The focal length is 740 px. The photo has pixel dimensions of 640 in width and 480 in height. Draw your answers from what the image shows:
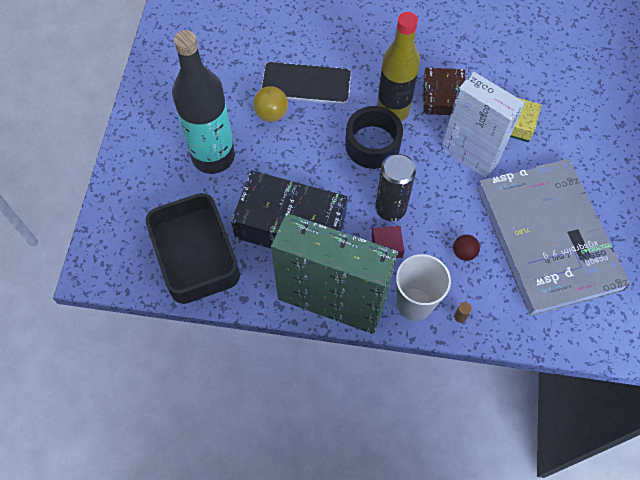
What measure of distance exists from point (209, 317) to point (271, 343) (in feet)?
3.21

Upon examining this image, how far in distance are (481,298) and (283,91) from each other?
0.51 m

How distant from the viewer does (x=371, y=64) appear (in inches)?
53.50

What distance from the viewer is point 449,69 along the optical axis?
4.330ft

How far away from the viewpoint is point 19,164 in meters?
2.36

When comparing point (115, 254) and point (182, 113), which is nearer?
point (182, 113)

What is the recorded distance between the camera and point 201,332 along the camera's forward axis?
2126mm

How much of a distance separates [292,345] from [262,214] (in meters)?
1.02

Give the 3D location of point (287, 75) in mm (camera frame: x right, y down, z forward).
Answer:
(-59, -299, 1337)

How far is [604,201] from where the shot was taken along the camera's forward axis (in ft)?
4.07

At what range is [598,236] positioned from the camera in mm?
1184

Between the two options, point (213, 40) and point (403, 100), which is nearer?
point (403, 100)

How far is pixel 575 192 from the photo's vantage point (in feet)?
4.00

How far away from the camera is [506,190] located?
1.22 meters

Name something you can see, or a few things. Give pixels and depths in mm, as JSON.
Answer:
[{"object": "book", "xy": [551, 237], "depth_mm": 1183}]

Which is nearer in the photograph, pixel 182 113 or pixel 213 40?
pixel 182 113

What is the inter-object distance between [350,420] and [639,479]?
782 mm

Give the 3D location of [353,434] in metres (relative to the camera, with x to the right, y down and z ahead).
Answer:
(0.091, 0.530, 2.007)
